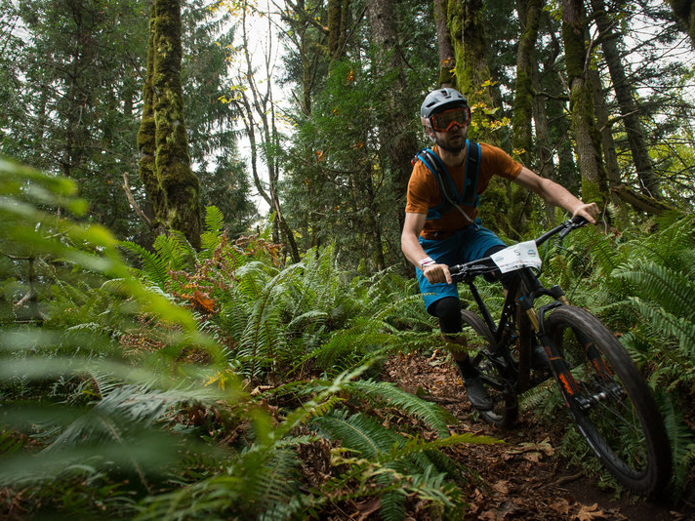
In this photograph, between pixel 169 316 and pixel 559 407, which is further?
pixel 559 407

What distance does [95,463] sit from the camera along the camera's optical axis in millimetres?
977

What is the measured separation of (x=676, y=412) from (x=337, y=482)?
6.00 ft

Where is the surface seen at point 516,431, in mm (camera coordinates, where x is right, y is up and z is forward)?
(1323, -1338, 2859)

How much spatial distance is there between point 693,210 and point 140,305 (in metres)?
4.78

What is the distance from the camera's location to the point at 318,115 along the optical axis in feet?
24.1

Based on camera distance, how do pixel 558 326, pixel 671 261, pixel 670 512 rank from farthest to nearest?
pixel 671 261
pixel 558 326
pixel 670 512

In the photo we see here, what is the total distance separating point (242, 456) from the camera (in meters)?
1.26

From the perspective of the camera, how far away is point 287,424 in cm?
122

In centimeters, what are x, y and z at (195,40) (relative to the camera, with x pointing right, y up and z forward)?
(-705, 1023, 1707)

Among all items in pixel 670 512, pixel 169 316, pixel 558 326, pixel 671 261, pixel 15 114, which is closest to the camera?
pixel 169 316

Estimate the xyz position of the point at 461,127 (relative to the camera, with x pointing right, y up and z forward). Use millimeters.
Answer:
(842, 985, 2711)

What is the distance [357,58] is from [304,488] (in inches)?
444

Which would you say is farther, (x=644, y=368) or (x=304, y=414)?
(x=644, y=368)

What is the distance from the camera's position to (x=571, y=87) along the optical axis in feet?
20.9

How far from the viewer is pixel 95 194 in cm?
996

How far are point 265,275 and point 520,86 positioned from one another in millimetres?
6528

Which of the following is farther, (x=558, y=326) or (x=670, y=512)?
(x=558, y=326)

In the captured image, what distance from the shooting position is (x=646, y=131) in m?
12.4

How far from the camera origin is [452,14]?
20.7 ft

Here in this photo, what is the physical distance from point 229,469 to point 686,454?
2.07 meters

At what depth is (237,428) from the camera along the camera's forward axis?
1783 millimetres

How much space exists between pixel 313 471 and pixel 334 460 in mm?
230
